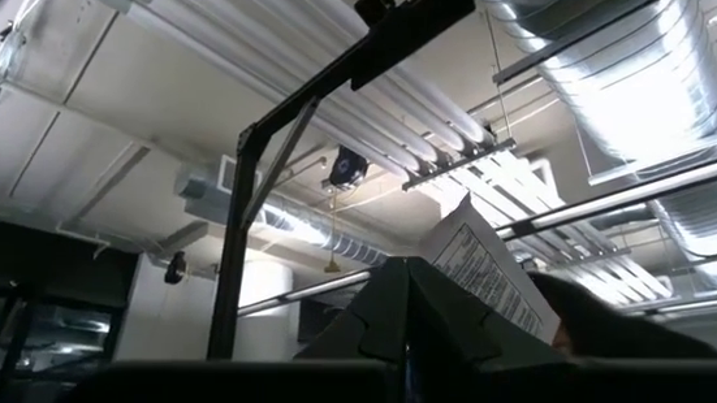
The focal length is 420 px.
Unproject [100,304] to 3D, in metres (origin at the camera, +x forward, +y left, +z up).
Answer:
(4.613, 2.807, -1.129)

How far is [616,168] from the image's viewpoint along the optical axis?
2545 millimetres

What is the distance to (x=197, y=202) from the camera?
319.1 centimetres

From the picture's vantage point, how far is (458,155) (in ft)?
8.127

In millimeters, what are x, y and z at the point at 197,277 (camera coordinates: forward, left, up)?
(5267, 2004, -948)

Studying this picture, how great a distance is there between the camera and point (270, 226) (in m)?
3.570

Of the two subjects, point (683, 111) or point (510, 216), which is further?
point (510, 216)

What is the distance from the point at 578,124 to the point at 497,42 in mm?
745

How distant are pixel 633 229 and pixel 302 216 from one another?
2.995 meters

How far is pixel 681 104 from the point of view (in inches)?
80.04

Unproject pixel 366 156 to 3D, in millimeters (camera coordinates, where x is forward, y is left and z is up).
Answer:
(2411, -46, 255)

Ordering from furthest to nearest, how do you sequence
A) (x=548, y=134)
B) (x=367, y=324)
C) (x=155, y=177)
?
1. (x=155, y=177)
2. (x=548, y=134)
3. (x=367, y=324)

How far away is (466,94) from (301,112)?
2011mm

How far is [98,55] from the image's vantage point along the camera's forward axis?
8.178ft

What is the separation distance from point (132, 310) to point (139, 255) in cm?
65.4

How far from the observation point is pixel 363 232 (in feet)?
12.979

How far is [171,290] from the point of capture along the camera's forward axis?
16.480 ft

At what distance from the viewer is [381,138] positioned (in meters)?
2.326

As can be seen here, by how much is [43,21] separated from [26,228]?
3.108 metres

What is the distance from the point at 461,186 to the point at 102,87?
240.7 centimetres

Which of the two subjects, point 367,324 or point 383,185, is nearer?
point 367,324

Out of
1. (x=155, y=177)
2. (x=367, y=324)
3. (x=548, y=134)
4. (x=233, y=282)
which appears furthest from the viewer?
(x=155, y=177)

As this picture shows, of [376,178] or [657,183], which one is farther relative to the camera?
[376,178]
